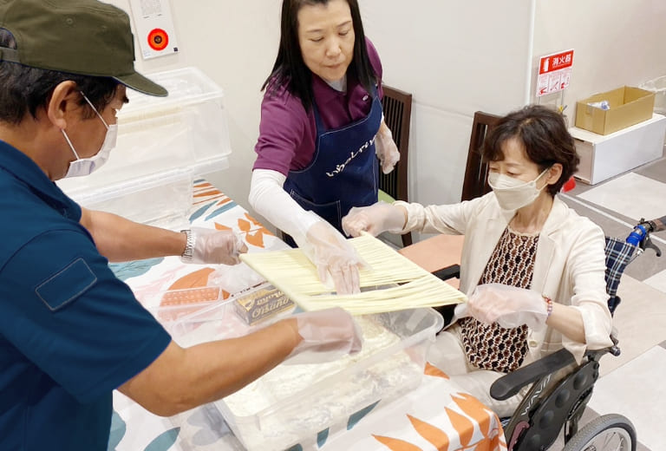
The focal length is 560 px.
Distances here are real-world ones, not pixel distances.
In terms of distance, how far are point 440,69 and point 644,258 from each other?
1.60m

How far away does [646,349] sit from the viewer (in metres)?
2.53

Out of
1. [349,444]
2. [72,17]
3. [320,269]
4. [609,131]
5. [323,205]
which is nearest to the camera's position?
[72,17]

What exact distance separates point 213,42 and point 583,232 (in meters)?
2.15

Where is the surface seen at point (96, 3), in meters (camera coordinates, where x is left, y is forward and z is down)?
(0.39, 0.92, -0.36)

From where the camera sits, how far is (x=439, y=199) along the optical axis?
9.99 ft

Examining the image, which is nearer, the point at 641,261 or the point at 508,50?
the point at 508,50

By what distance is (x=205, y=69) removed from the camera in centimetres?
300

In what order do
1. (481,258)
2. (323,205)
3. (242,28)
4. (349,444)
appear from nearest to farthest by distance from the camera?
(349,444)
(481,258)
(323,205)
(242,28)

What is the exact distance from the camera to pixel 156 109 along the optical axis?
84.5 inches

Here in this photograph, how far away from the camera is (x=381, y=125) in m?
2.32

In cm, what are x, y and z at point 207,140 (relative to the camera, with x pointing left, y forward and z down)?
(52, 234, -35)

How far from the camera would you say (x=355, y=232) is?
69.5 inches

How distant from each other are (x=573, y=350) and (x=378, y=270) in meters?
0.55

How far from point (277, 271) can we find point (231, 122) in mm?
1924

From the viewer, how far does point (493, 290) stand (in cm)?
144

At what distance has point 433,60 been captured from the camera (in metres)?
2.78

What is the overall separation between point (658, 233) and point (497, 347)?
2.12 m

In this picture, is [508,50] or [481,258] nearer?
[481,258]

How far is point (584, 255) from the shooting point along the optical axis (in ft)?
5.19

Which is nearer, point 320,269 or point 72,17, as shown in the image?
point 72,17

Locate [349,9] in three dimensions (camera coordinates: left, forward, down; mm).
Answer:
(-49, 1709, -656)

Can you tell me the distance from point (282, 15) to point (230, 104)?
4.94 ft
